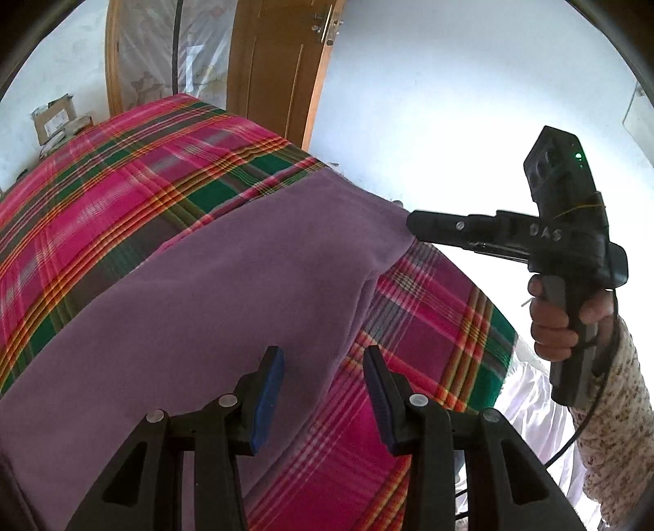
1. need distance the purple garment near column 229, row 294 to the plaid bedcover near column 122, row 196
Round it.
7 inches
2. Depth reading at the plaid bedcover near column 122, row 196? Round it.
7 inches
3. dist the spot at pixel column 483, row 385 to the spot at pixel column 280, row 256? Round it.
7 inches
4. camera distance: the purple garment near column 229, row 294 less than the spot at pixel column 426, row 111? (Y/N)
Y
